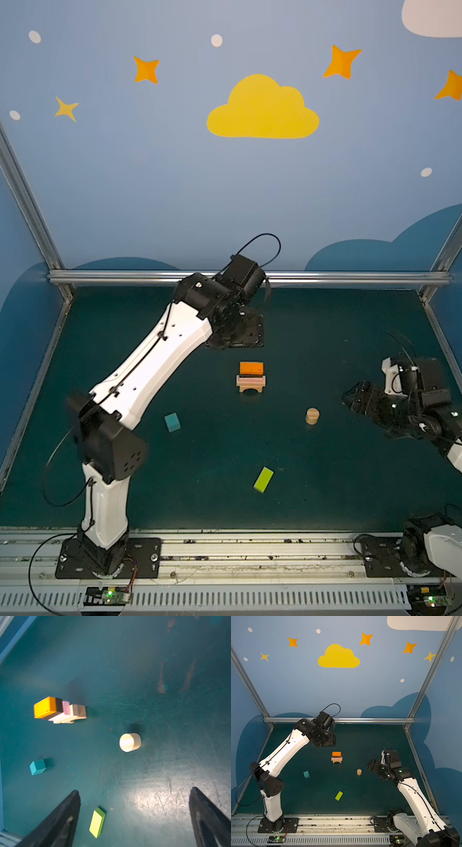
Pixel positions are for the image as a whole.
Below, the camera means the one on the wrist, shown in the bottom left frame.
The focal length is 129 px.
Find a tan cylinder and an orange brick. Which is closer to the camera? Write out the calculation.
Tan cylinder: at (129, 742), depth ≈ 22.9 cm
Orange brick: at (44, 707), depth ≈ 26.0 cm
Compare the depths: 22.9 < 26.0
Closer: tan cylinder
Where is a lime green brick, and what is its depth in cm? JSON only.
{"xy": [97, 822], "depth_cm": 28.9}
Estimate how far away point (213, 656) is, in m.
0.197
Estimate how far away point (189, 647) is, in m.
0.213
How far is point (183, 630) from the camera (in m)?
0.217
